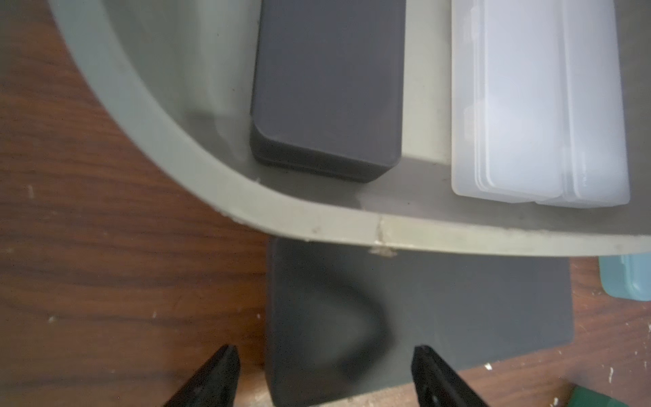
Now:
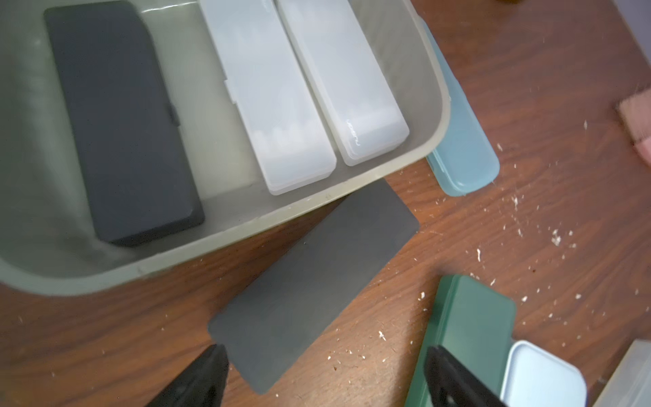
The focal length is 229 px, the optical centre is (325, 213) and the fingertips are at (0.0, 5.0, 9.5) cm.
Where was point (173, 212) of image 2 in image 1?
[371, 150]
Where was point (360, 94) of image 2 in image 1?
[601, 125]
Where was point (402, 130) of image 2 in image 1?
[624, 194]
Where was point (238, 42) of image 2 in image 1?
out of view
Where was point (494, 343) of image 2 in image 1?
out of view
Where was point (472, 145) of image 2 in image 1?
out of view
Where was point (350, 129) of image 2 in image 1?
[582, 162]
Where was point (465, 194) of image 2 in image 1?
[623, 298]
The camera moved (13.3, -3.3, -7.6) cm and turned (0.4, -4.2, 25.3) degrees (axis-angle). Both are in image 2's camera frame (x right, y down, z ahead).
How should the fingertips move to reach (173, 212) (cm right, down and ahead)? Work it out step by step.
Match in image 1: (371, 150)
Lens distortion: small
Corrected for the turn = (371, 150) rotated by (-0.4, 4.2, -25.3) degrees = (356, 133)
Parallax in x = 356 − 173 = 183 px
Pixels from centre = 356 − 325 = 31 px
Depth = (focal length × move right − pixels from centre × move ahead) / parallax = (229 × 13.3 − 31 × (-7.6)) / 183 = (3045.7 − (-235.6)) / 183 = 3281.3 / 183 = 17.9 cm
Right of the camera = (x − centre x) × depth / focal length = (173 − 325) × 17.9 / 229 = -11.9 cm
Down from the camera = (y − centre y) × depth / focal length = (212 − 213) × 17.9 / 229 = -0.1 cm
Offset = (right, down, depth) − fingertips = (-11.9, -0.1, 17.9) − (0.0, 5.0, 9.5) = (-11.9, -5.1, 8.4) cm
Between the fingers? no
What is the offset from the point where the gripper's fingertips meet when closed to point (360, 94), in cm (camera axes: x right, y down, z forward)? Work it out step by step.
Match in image 1: (601, 125)
Lens distortion: small
Corrected for the turn = (601, 125) rotated by (-0.4, 4.2, -25.3) degrees = (572, -3)
Parallax in x = 572 − 360 = 212 px
Pixels from centre = 572 − 325 = 247 px
Depth = (focal length × move right − pixels from centre × move ahead) / parallax = (229 × 13.3 − 247 × (-7.6)) / 212 = (3045.7 − (-1877.2)) / 212 = 4922.9 / 212 = 23.2 cm
Right of the camera ≈ 3.6 cm
Down from the camera ≈ -11.4 cm
Offset = (right, down, depth) − fingertips = (3.6, -11.4, 23.2) − (0.0, 5.0, 9.5) = (3.6, -16.4, 13.7) cm
Between the fingers? no
